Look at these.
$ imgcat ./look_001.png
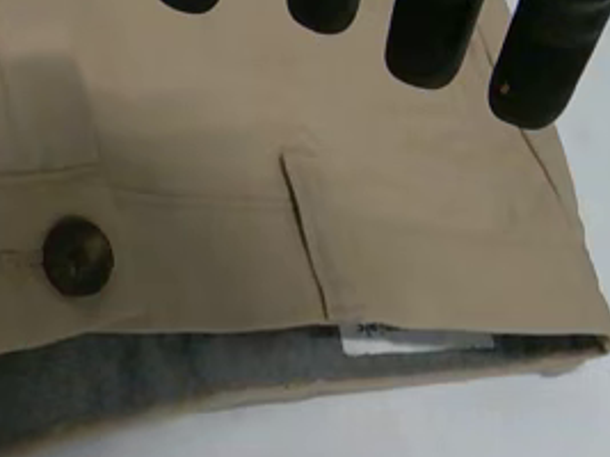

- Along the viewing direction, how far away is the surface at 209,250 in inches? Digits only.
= 9.3
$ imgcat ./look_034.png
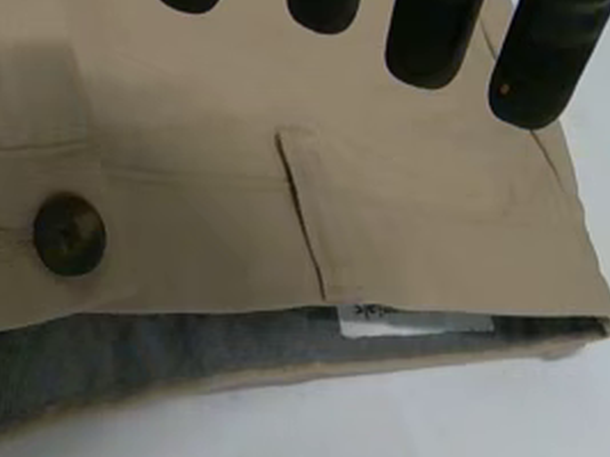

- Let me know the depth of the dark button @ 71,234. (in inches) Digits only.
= 7.6
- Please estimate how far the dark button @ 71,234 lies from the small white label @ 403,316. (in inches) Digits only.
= 4.8
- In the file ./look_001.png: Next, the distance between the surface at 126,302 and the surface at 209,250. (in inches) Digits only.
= 1.4
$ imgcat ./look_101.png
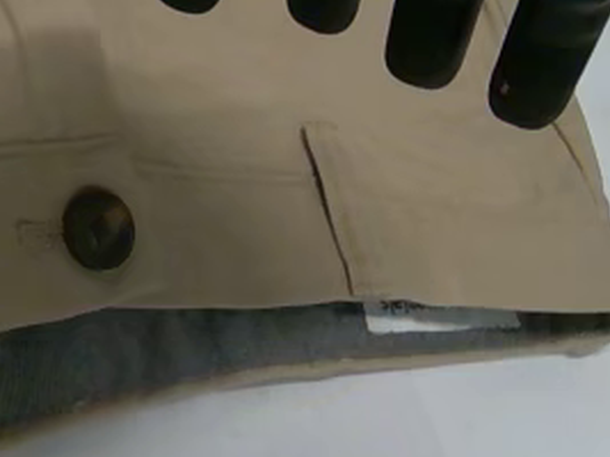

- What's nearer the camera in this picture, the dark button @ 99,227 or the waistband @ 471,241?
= dark button
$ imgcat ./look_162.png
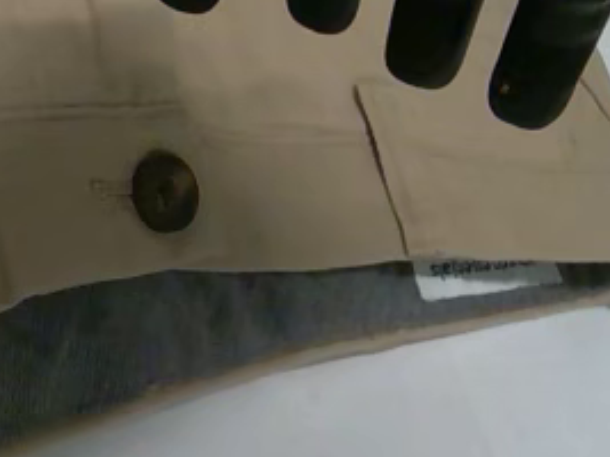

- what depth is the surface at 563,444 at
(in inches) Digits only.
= 11.2
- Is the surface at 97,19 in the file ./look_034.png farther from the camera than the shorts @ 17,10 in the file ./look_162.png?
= yes
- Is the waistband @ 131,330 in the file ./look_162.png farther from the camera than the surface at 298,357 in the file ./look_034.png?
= no
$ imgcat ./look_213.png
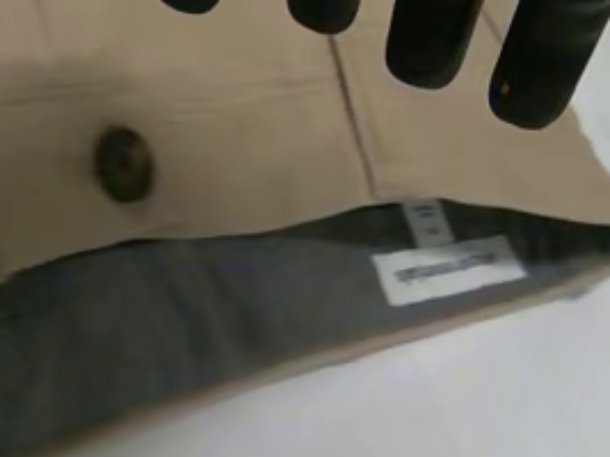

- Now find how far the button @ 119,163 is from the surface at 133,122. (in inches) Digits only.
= 0.6
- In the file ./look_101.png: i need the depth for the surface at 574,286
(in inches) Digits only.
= 12.4
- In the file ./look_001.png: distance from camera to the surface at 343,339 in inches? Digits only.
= 10.5
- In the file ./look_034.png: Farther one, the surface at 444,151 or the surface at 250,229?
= surface at 444,151
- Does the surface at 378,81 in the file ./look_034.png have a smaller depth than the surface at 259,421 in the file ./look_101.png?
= no
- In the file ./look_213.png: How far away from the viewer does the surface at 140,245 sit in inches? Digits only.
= 8.4
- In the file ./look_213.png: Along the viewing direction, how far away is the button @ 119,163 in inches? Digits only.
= 8.4
